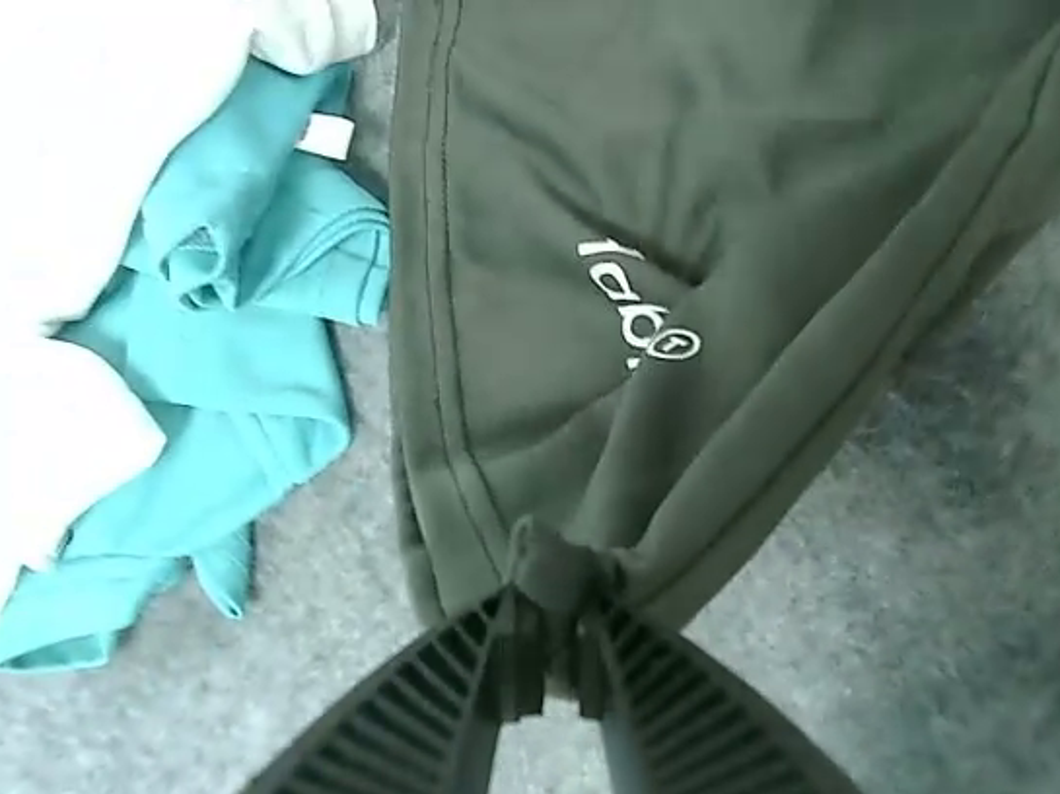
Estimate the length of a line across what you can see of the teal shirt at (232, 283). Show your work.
Physical span ~ 17.0 cm
Opposite edges: (151, 595), (288, 69)
Apparent span = sqrt((288 - 151)**2 + (595 - 69)**2) = 544 px
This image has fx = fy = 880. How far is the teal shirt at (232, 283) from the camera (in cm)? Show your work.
Depth = focal length * physical span / apparent span = 880 * 17.0 / 544 = 27.5 cm
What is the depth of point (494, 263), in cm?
24.0
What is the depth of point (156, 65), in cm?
24.5
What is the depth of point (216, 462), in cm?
27.7
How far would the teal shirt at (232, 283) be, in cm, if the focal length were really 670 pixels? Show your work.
Depth = focal length * physical span / apparent span = 670 * 17.0 / 544 = 20.9 cm
